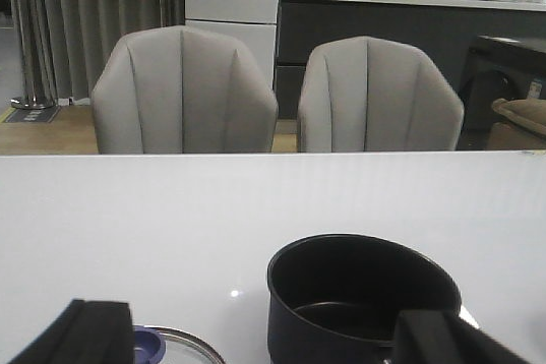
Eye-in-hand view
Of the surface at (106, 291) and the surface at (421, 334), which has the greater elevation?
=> surface at (421, 334)
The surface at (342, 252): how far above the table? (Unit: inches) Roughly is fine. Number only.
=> 3
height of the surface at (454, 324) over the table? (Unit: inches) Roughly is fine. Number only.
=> 11
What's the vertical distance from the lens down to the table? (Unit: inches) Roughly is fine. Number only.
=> 13
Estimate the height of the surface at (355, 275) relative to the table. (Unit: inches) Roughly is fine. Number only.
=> 2
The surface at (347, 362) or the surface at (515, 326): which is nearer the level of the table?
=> surface at (515, 326)
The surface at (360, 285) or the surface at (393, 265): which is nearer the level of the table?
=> surface at (360, 285)
